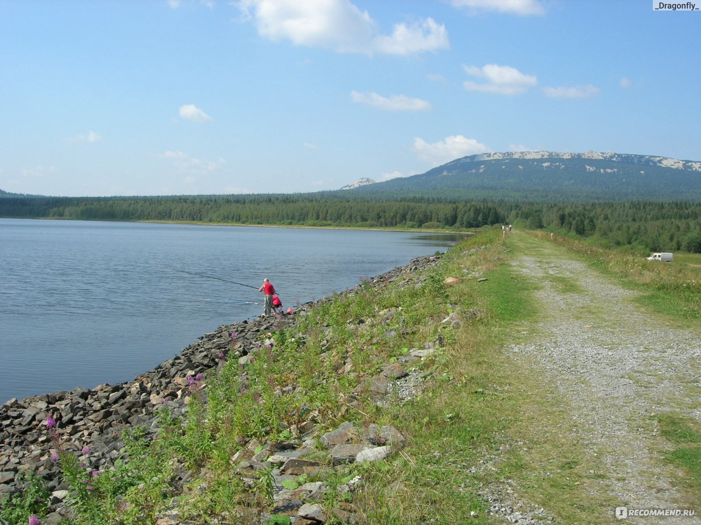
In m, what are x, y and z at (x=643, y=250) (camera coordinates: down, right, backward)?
(-1.12, 28.42, -58.84)

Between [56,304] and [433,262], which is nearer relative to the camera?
[56,304]

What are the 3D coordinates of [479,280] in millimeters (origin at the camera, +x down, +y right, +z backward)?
(561, 3969, -18750)

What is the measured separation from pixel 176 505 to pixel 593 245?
37430 mm

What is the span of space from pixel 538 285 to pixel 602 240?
1919 inches

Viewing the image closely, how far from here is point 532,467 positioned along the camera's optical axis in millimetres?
5469

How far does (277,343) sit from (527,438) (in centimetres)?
844

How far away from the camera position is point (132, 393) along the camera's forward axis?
43.2ft

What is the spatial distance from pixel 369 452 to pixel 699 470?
2.90 meters

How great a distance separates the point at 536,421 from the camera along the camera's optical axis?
21.5ft

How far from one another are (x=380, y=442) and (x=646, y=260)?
68.2ft

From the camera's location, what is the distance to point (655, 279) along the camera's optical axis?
57.4 feet

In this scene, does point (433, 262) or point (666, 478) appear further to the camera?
point (433, 262)

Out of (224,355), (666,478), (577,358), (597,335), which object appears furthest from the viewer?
(224,355)

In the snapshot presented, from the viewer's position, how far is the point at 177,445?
24.1 feet

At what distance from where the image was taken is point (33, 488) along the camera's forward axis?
705 cm

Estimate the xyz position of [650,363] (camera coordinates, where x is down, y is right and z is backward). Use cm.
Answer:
(148, 440, -891)

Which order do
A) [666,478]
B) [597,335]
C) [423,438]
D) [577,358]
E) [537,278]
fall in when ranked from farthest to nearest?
[537,278] > [597,335] > [577,358] > [423,438] > [666,478]

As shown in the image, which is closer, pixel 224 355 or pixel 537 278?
pixel 224 355

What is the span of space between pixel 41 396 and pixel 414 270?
23581mm

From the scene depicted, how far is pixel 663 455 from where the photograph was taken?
5.59 m

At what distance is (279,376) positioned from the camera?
423 inches

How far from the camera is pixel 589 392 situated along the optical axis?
24.7ft
